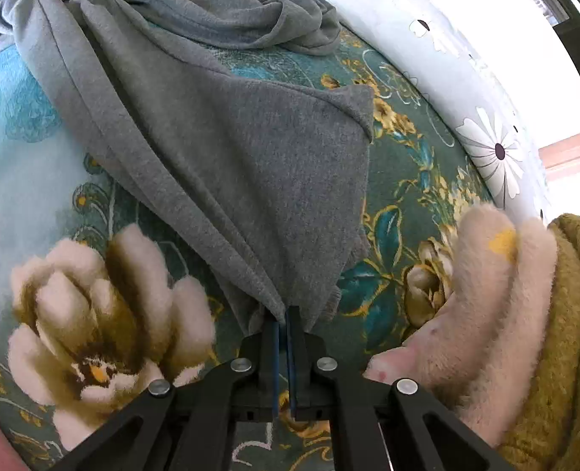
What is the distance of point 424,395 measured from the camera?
0.059m

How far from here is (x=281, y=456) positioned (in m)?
0.143

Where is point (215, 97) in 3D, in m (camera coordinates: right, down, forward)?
(-0.049, -0.094, 0.154)

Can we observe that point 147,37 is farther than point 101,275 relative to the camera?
Yes

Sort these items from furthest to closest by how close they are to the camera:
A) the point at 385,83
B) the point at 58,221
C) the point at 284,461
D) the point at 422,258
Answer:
the point at 385,83 → the point at 422,258 → the point at 284,461 → the point at 58,221

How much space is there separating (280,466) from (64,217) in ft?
0.768

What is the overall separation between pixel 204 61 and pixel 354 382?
21.7cm

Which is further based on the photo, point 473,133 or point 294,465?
point 473,133

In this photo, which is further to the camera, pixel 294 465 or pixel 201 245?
pixel 294 465

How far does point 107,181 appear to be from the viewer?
14.0 centimetres

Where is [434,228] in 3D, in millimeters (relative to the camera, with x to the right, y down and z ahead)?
(161, -9, 261)

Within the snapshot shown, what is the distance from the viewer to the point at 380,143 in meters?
0.252

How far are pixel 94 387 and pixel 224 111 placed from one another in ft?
0.639

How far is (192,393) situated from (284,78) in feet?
0.822

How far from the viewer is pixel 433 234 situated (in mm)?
258

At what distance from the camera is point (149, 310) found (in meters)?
0.135

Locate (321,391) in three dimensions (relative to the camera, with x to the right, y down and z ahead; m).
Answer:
(0.010, 0.048, 0.070)

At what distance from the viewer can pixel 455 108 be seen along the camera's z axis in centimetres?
31.2

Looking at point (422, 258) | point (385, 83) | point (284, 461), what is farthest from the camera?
point (385, 83)

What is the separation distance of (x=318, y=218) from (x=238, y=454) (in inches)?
6.78

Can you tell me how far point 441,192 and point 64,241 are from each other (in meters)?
0.373

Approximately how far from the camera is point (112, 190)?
140 mm

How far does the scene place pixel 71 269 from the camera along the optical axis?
118 mm
